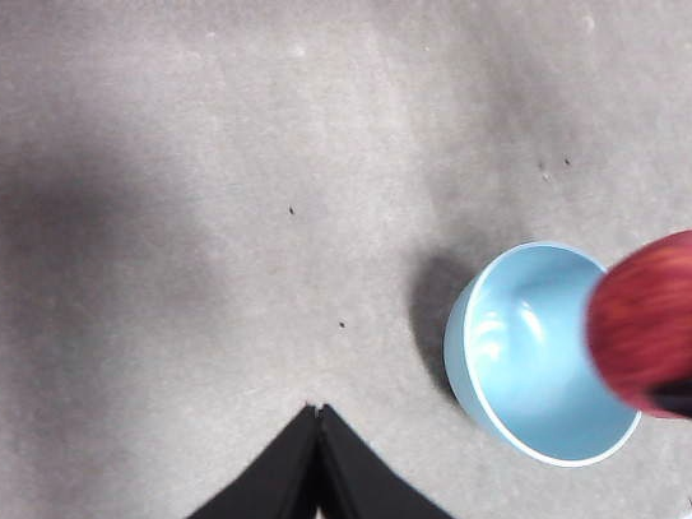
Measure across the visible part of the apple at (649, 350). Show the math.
True size ≈ 6.6 cm
Edges: (649, 244), (649, 413)
Size in the image = 413 − 244 = 169 px
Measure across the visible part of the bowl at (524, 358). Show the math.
True size ≈ 11.4 cm
Edges: (507, 252), (561, 466)
Size in the image = √((561 − 507)² + (466 − 252)²) = 221 px
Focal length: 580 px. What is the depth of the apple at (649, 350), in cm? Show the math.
Depth = focal length × true size ÷ size in the image = 580 × 6.6 ÷ 169 = 22.7 cm
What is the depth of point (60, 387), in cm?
28.0
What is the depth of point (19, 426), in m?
0.270
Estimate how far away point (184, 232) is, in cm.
31.6
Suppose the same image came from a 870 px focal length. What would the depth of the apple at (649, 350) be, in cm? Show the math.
Depth = focal length × true size ÷ size in the image = 870 × 6.6 ÷ 169 = 34.0 cm
